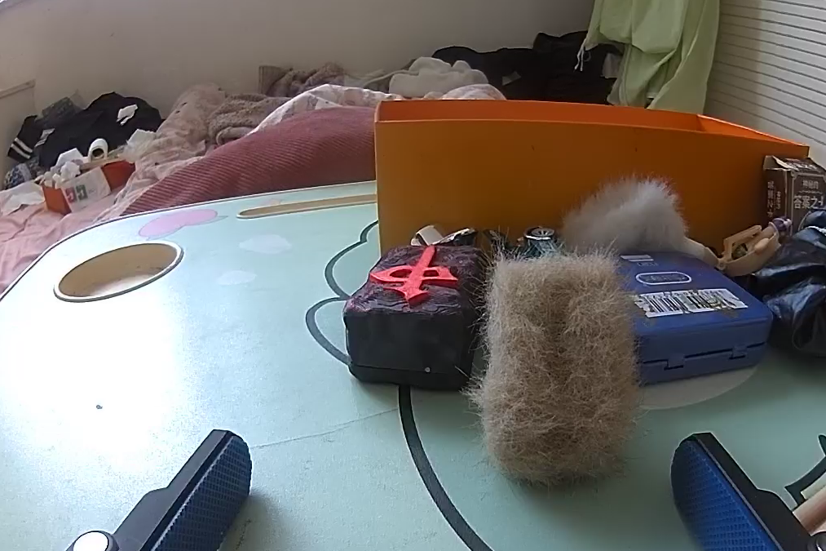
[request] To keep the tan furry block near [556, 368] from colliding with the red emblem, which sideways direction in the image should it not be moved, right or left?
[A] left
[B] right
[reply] [A]
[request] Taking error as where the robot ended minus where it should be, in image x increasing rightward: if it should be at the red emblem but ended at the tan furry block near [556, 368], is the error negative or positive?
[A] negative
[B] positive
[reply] [B]
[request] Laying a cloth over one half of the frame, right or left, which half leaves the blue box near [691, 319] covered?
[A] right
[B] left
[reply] [A]
